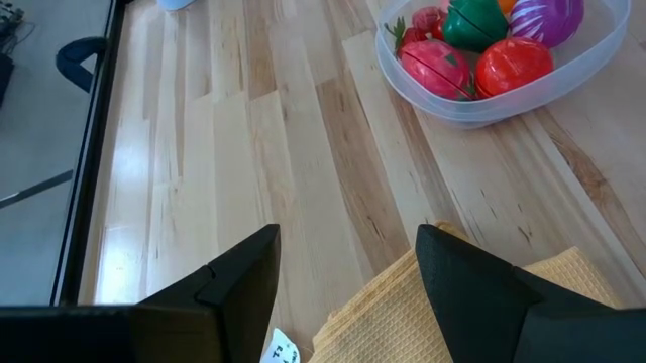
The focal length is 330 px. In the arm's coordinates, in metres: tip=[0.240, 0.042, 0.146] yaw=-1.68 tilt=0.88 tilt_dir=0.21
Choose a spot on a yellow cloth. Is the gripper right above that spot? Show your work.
Yellow cloth: at (382, 329)
Where the gripper would land: (408, 294)
Offset right in the picture ≈ -0.021 m
Offset up in the picture ≈ -0.019 m
Picture right, in the arm's axes = (cos(yaw), sin(yaw)) = (cos(-1.68), sin(-1.68)) = (-0.109, -0.994)
Picture up, in the arm's axes = (-sin(yaw), cos(yaw)) = (0.994, -0.109)
Move = offset right × picture right + offset up × picture up = -0.021 × (-0.109, -0.994) + (-0.019) × (0.994, -0.109) = (-0.017, 0.023) m
Target = tip + move = (0.240, 0.042) + (-0.017, 0.023) = (0.223, 0.065) m
Distance to move = √((-0.017)² + 0.023²) = 0.029 m
Lined up (within 0.02 m)? 0.029 ≥ 0.02, so no
